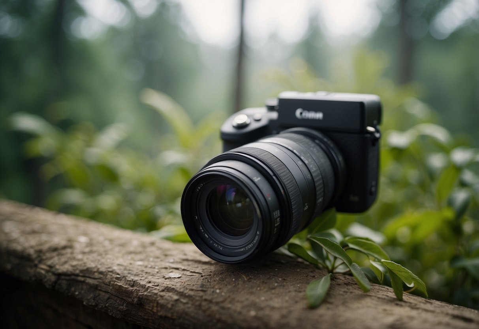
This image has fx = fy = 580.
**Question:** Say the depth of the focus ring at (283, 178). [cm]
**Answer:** Roughly 39.9 cm.

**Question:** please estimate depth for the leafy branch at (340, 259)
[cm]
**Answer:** Roughly 39.8 cm.

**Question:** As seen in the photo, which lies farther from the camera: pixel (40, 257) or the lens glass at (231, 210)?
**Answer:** Pixel (40, 257).

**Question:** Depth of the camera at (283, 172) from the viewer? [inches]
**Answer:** Roughly 15.9 in.

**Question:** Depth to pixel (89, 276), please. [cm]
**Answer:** Roughly 44.7 cm.

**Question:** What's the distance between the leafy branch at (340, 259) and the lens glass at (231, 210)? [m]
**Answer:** Roughly 0.084 m.

